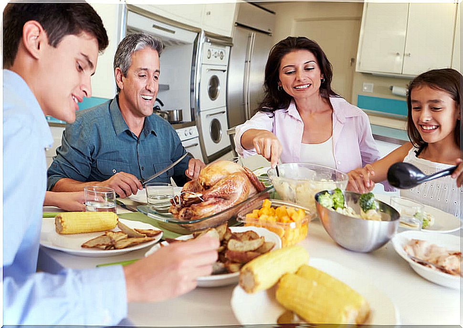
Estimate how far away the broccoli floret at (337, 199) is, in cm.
66.0
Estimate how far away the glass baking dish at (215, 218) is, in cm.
69.9
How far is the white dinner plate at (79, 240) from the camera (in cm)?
63.6
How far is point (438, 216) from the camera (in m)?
0.757
